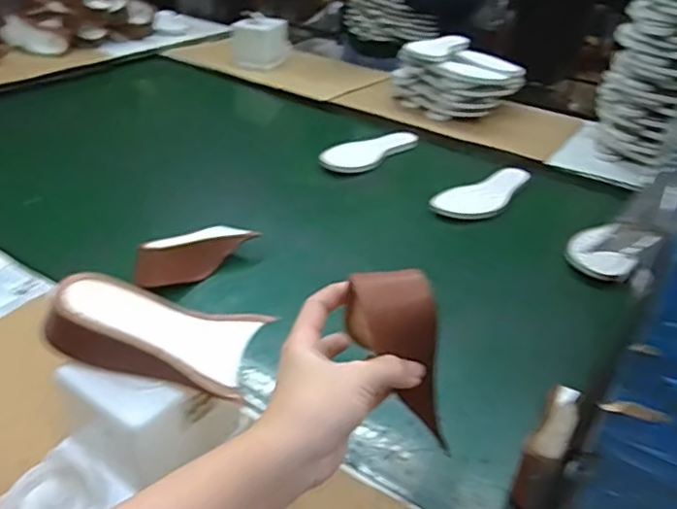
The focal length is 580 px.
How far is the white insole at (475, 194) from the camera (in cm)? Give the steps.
Endpoints: (433, 211), (530, 174)
Real size ≈ 17.6 cm
Apparent size = √((530 − 433)² + (211 − 174)²) = 104 px
Depth = focal length × real size ÷ apparent size = 580 × 17.6 ÷ 104 = 98.2 cm
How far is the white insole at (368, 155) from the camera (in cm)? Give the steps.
Endpoints: (318, 160), (418, 140)
Real size ≈ 19.6 cm
Apparent size = √((418 − 318)² + (160 − 140)²) = 102 px
Depth = focal length × real size ÷ apparent size = 580 × 19.6 ÷ 102 = 111.5 cm
